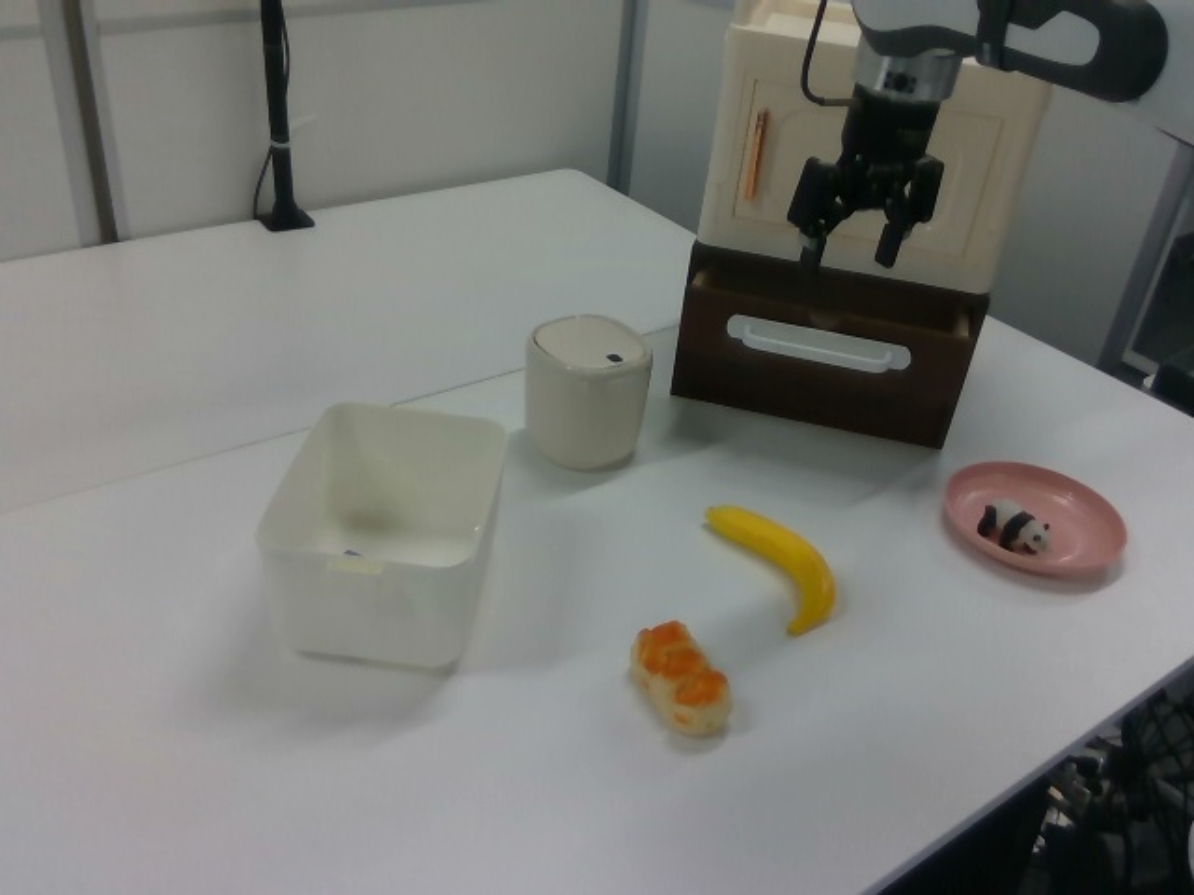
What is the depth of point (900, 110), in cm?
95.8
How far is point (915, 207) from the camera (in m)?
1.075
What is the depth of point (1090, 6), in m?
0.691
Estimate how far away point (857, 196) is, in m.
1.008
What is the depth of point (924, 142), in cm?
98.3
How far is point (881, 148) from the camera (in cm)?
97.6
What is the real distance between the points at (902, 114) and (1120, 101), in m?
0.274
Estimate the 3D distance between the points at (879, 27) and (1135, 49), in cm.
19.4
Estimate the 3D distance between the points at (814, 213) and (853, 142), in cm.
6.8
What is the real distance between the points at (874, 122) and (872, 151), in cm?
2.5
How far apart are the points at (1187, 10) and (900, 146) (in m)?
0.320
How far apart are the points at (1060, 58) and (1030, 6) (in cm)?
4.0
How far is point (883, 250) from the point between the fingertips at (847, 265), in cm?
4.4
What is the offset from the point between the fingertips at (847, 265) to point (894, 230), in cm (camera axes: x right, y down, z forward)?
4.4, -3.3, -0.1
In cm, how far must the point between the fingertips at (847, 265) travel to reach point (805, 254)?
5.6
